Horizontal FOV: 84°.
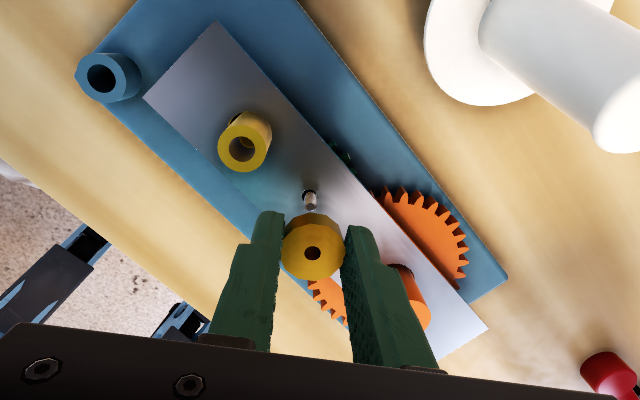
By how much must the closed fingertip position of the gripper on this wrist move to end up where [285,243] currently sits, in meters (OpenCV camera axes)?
(-0.010, 0.001, -0.011)

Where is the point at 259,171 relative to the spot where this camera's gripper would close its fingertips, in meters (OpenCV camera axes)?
(-0.027, -0.031, 0.023)

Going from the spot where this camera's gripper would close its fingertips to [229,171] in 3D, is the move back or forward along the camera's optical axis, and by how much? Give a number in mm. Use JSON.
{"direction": "forward", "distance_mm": 23}

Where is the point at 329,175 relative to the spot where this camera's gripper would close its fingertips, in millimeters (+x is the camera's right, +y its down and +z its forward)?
(8, -29, 26)

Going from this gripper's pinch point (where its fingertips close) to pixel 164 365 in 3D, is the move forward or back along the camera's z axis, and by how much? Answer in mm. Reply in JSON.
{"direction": "back", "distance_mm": 96}

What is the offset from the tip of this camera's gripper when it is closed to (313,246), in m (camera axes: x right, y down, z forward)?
(0.000, 0.004, 0.002)

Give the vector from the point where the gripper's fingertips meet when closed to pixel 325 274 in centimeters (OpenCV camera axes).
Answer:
(0.5, 1.4, -0.5)

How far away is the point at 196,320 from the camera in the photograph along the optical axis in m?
0.65

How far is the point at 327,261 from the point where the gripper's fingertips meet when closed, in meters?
0.01

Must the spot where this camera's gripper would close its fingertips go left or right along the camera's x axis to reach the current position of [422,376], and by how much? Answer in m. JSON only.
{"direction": "right", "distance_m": 0.022}

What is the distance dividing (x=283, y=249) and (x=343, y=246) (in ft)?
0.08

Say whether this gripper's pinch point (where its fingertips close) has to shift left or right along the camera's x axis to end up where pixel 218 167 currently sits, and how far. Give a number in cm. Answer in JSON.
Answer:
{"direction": "left", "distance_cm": 4.6}

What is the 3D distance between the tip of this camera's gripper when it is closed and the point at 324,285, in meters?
0.08

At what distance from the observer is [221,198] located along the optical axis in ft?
0.69

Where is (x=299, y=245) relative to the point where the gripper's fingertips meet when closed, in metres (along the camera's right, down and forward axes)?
(-0.005, 0.001, -0.011)

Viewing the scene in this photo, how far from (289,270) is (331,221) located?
0.087 ft

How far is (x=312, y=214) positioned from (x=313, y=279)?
27 mm

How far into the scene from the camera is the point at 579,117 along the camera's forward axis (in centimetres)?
11.3

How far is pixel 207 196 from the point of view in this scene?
20.9 centimetres

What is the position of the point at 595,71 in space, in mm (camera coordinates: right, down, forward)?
(82, -38, 105)
